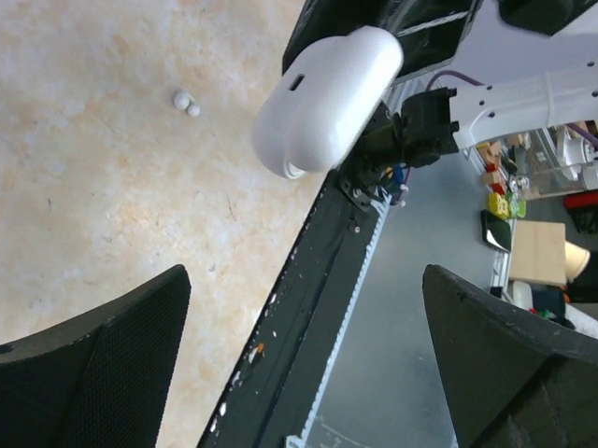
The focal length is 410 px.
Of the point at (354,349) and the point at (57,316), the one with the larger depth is the point at (354,349).
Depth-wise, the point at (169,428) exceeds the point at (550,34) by 7.9 cm.
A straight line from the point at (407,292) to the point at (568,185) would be 64.3 cm long.
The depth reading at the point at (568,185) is 99.0 cm.
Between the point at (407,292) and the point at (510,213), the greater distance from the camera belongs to the point at (510,213).
